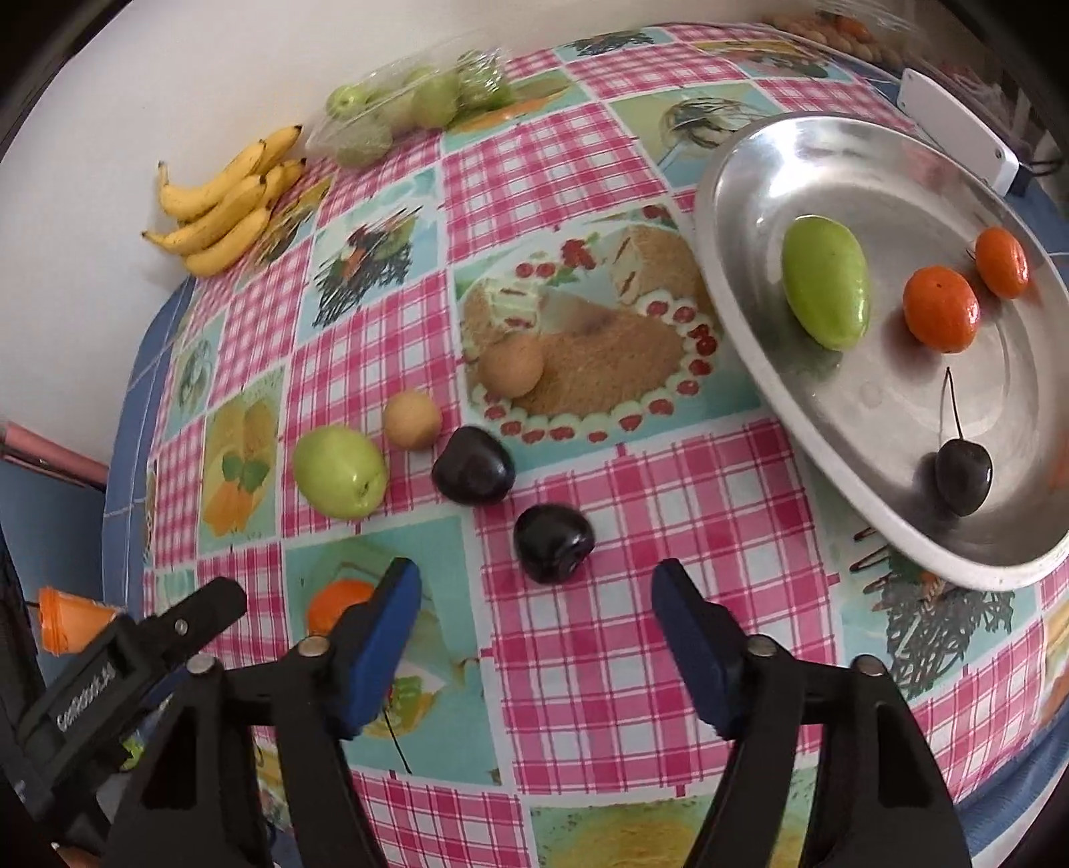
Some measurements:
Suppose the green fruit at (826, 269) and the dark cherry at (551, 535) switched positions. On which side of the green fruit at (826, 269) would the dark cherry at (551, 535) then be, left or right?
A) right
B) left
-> A
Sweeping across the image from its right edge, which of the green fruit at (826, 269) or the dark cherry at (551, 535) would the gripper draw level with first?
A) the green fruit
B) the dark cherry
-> A
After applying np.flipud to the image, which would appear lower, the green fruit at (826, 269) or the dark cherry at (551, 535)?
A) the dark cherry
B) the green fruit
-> B
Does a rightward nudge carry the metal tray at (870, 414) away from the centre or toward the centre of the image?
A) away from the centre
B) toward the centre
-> A
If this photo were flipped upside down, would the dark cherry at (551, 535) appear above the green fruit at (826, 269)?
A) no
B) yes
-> B
